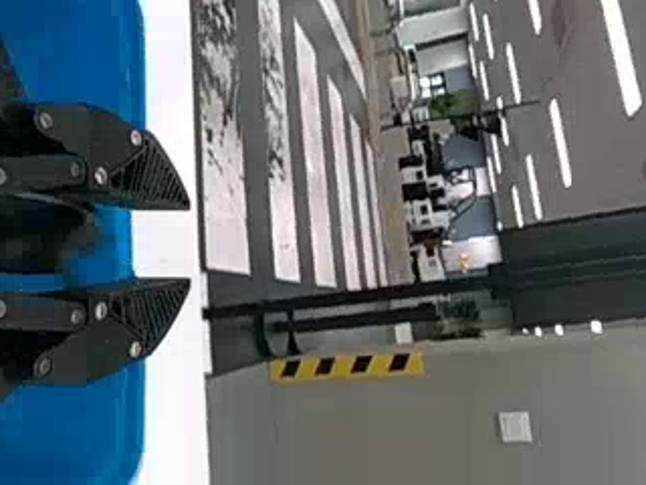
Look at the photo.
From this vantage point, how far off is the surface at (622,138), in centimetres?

411.8 centimetres

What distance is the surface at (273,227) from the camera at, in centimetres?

263.7 centimetres

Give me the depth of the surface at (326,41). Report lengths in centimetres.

451.4 centimetres

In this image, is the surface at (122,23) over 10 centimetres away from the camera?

yep

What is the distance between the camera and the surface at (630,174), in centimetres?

403.4 centimetres

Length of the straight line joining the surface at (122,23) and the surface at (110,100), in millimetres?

57 millimetres

